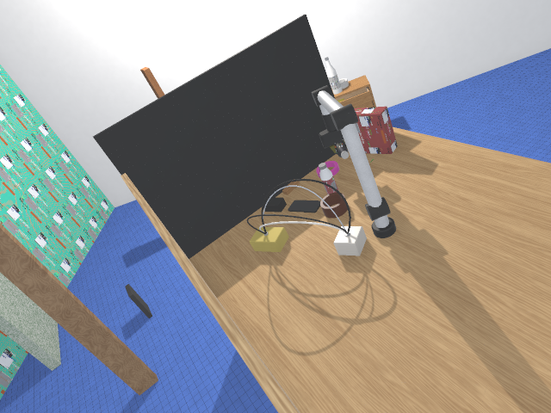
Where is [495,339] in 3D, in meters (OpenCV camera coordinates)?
(0.517, 0.312, 0.931)

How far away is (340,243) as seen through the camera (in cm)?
132.0

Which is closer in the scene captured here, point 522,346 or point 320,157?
point 522,346

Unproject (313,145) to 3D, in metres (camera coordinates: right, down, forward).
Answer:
(0.215, -0.336, 2.225)

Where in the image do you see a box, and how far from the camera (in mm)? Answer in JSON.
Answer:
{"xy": [275, 205], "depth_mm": 1697}

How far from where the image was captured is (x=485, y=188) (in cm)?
132.6

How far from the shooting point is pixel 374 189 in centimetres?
126.2

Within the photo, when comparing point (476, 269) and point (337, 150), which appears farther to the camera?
point (337, 150)

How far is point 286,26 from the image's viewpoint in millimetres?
1925

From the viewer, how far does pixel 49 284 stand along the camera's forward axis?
6.392 ft

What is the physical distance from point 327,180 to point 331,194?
0.190 feet

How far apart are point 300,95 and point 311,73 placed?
0.12 m

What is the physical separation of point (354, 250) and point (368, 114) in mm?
636

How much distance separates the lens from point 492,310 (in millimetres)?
989

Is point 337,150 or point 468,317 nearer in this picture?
point 468,317

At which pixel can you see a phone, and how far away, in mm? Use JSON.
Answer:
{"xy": [305, 206], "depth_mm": 1659}

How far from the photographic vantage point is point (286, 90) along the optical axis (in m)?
2.04

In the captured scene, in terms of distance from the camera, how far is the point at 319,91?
1507 mm

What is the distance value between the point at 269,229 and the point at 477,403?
89.9 cm
